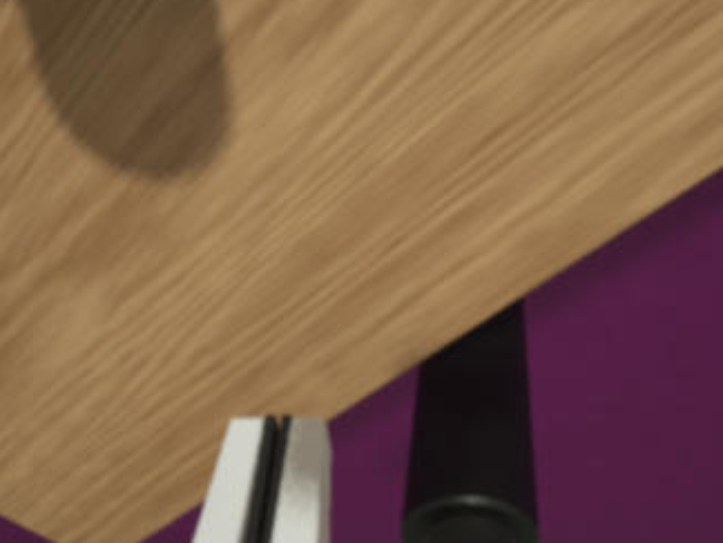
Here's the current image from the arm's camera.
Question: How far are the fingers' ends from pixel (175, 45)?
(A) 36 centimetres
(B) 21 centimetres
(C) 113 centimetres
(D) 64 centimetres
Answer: (B)

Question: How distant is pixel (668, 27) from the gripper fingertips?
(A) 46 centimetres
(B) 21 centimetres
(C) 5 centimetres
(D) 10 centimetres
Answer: (B)

